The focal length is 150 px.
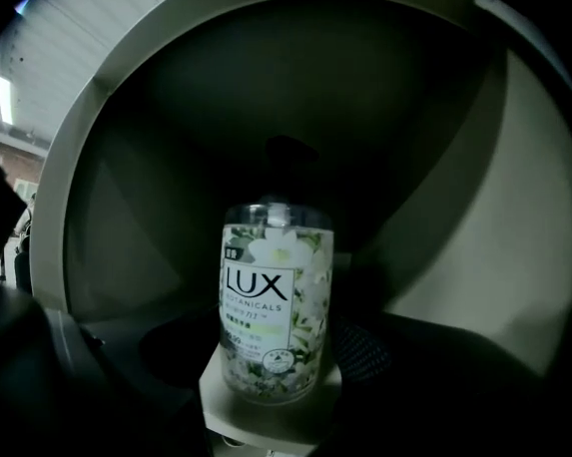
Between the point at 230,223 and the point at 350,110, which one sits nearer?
the point at 230,223

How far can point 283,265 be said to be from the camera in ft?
0.202

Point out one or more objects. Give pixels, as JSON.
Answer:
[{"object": "clear LUX pump bottle", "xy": [276, 312]}]

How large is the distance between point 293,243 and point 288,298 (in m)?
0.024

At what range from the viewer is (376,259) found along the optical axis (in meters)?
0.229

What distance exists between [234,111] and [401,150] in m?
0.199

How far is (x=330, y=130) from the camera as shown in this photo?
15.9 cm

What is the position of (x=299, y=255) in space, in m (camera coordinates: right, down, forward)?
(0.006, 0.012, 0.064)

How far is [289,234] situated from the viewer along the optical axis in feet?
0.211

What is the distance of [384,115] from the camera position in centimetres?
12.4

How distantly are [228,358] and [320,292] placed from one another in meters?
0.063

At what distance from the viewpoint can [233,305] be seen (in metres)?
0.065

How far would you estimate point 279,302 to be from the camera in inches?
2.37

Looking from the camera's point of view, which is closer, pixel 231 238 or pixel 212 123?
pixel 231 238

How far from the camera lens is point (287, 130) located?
16.0 centimetres

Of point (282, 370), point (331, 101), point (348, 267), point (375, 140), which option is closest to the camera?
point (282, 370)

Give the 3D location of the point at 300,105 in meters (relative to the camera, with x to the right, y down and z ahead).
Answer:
(0.016, -0.120, 0.124)
